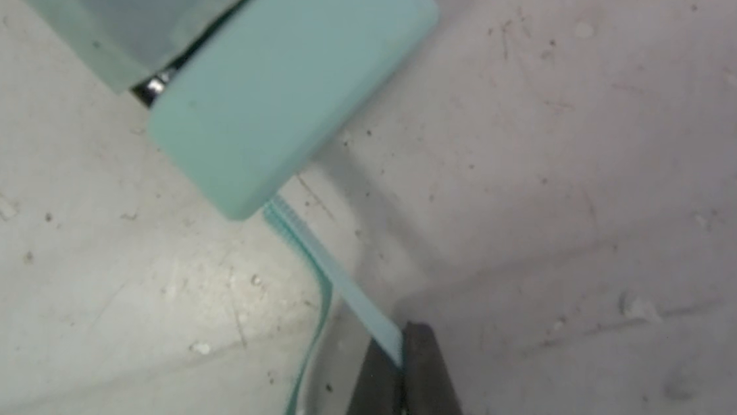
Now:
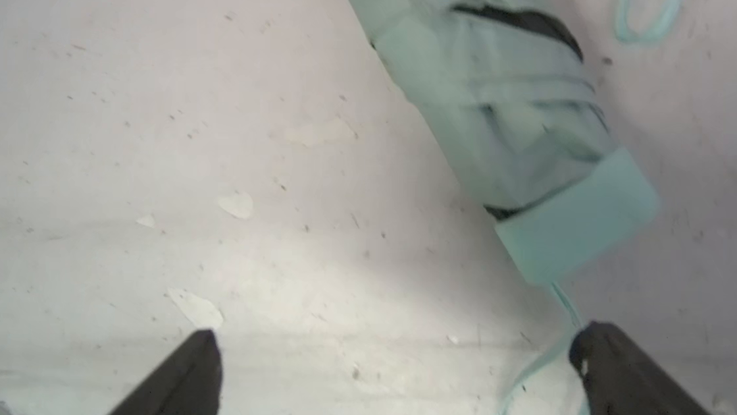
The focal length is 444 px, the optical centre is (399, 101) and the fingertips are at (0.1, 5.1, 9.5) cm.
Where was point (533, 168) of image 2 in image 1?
out of view
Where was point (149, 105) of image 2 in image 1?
out of view
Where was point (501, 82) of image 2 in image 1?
out of view
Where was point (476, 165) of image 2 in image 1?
[60, 0]
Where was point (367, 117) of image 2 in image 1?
out of view
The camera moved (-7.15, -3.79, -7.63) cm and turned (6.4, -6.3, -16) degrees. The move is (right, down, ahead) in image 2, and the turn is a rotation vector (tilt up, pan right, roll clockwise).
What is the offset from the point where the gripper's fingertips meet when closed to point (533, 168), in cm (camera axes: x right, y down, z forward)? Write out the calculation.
Same point in image 1: out of view, so can't triangulate
Estimated depth ≈ 15.8 cm
Right of the camera ≈ 4.8 cm
Down from the camera ≈ 2.2 cm
Offset = (right, down, depth) - fingertips = (4.8, 2.2, 15.8) - (0.1, 5.1, 9.5) = (4.7, -2.9, 6.3) cm
If I closed now, would that point be between the fingertips? no
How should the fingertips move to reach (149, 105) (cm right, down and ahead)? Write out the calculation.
Same point in image 1: out of view, so can't triangulate
Estimated depth ≈ 21.8 cm
Right of the camera = (x - centre x) * depth / focal length = (149 - 399) * 21.8 / 444 = -12.3 cm
Down from the camera = (y - centre y) * depth / focal length = (105 - 101) * 21.8 / 444 = 0.2 cm
Offset = (right, down, depth) - fingertips = (-12.3, 0.2, 21.8) - (0.1, 5.1, 9.5) = (-12.4, -4.9, 12.3) cm
If I closed now, would that point be between the fingertips? no
